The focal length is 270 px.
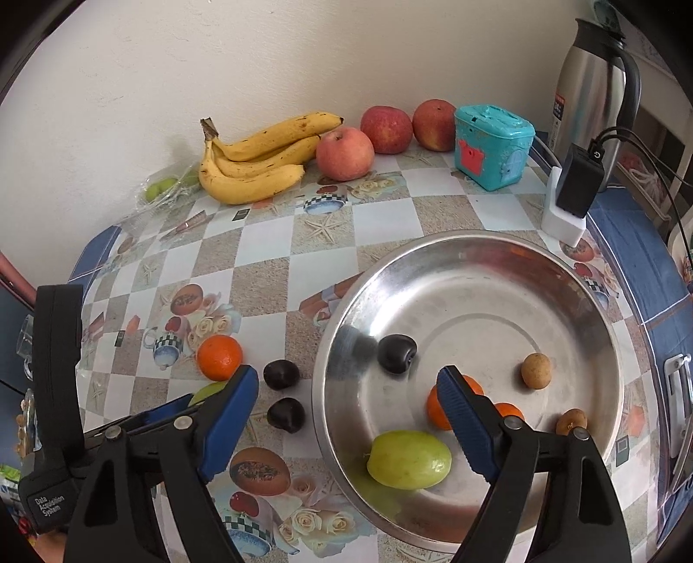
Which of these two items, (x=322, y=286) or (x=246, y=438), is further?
(x=322, y=286)

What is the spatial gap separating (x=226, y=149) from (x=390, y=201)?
0.26m

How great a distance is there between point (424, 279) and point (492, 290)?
0.06 meters

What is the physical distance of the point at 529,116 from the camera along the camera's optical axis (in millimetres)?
314

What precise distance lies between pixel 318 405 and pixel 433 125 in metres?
0.35

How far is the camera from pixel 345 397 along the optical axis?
6.75 inches

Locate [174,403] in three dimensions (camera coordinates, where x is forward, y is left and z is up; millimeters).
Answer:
(168, 135, -84)

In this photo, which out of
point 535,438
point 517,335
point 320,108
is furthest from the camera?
point 320,108

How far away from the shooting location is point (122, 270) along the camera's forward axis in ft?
1.09

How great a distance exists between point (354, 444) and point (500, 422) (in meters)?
0.11

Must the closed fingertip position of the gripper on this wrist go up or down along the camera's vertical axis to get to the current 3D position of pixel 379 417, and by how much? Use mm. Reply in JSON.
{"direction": "down", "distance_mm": 47}

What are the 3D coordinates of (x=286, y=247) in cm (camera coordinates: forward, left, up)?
(26.9, 6.2, 5.2)

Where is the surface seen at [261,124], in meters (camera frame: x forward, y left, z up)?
(0.361, 0.140, 0.290)

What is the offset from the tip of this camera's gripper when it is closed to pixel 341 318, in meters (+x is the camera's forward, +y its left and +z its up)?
(0.053, 0.004, 0.022)

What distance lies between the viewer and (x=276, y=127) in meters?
0.31

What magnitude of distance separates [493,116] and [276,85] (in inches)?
12.45

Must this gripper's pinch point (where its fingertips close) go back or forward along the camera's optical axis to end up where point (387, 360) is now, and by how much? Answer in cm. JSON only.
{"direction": "forward", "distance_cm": 4.7}

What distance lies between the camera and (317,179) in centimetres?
33.4

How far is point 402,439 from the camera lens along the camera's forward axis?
0.444ft

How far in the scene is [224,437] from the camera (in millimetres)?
73

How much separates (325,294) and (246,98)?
1.180 ft

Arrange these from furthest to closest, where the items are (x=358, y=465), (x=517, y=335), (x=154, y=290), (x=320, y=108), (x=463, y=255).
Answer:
1. (x=320, y=108)
2. (x=154, y=290)
3. (x=463, y=255)
4. (x=517, y=335)
5. (x=358, y=465)

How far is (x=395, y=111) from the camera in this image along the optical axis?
0.967 ft

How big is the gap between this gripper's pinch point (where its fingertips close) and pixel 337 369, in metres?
0.05

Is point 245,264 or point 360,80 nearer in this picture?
point 245,264

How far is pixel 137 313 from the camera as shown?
0.28 m

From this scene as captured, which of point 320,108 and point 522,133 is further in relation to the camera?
point 320,108
